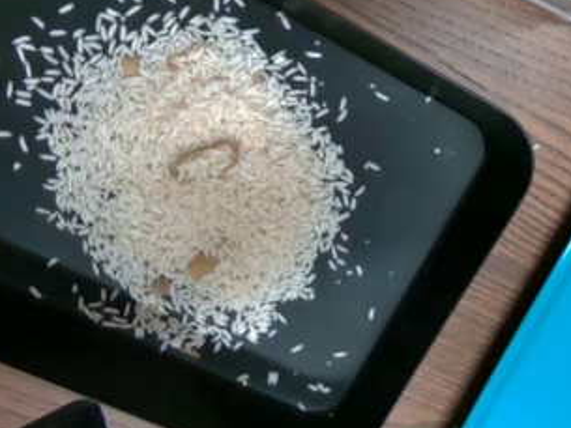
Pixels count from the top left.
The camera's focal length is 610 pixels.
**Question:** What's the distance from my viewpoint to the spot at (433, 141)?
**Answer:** About 26.9 cm

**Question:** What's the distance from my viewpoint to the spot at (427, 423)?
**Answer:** About 31.0 cm

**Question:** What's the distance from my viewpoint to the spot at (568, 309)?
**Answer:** About 28.4 cm

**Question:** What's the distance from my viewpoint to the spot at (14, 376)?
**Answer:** About 31.8 cm

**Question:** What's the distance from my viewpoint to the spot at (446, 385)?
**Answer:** About 30.3 cm

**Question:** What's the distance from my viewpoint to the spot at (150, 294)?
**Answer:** About 29.8 cm

